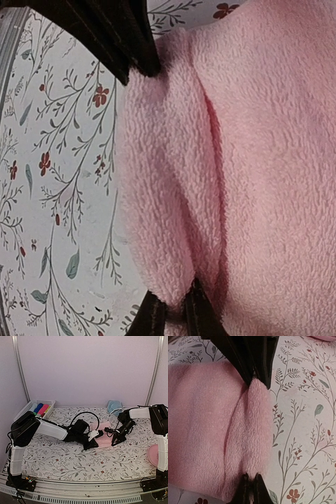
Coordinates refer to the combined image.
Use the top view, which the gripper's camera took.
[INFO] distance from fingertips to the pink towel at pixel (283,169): 6.6 centimeters
